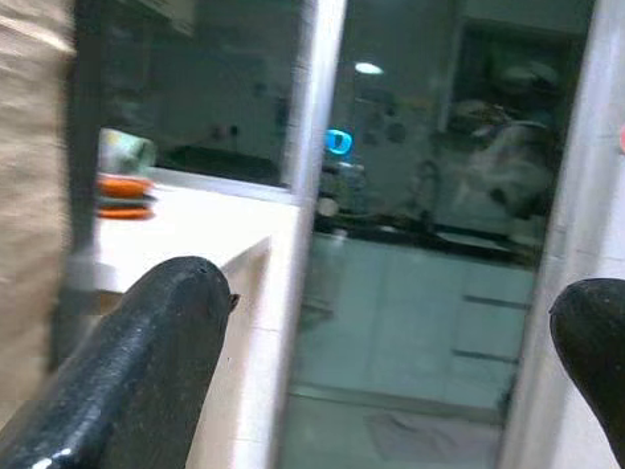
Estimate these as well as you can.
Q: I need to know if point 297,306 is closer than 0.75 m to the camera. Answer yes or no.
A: No
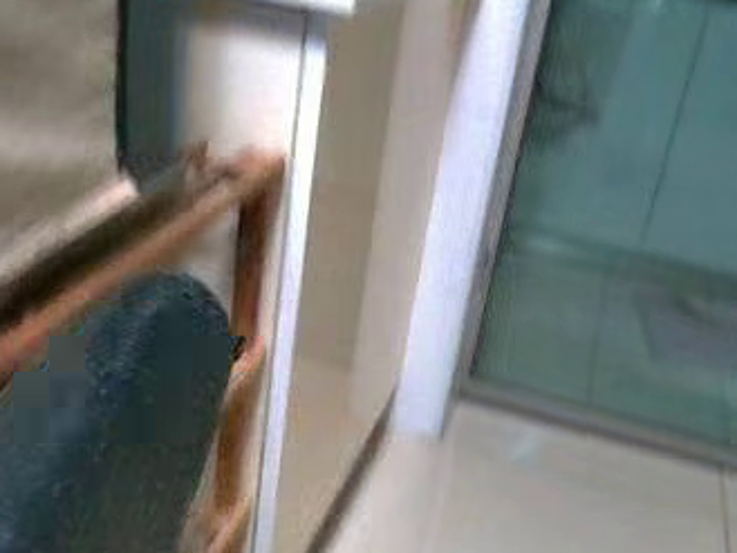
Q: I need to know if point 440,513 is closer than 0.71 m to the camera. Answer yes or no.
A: No
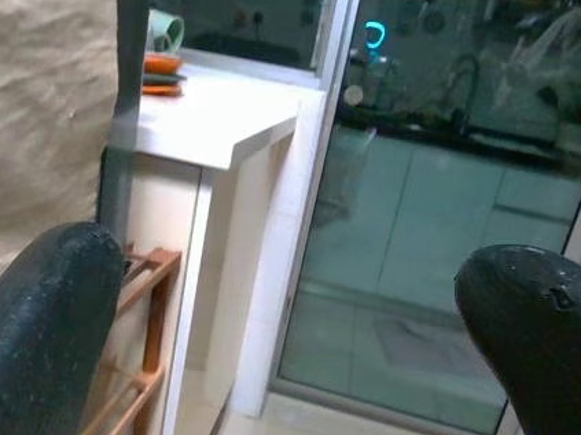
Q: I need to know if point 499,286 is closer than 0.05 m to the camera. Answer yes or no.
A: No
